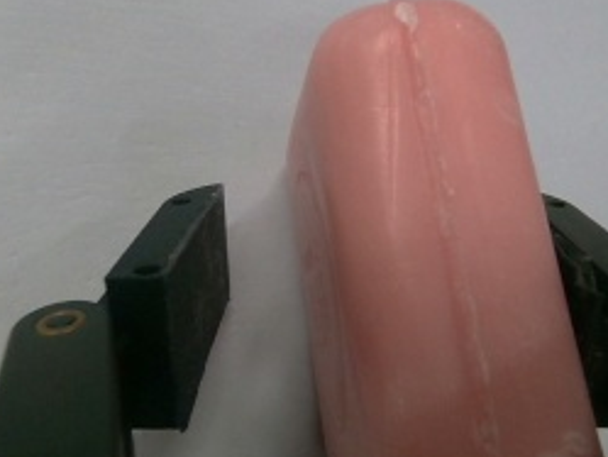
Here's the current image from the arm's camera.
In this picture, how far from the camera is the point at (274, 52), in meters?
0.13 m
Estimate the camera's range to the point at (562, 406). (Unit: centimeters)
6 cm
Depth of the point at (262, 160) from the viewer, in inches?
5 in
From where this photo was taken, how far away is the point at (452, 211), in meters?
0.07 m
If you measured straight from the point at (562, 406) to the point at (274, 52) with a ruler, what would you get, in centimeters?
10 cm
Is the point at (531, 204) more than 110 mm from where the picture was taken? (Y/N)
N
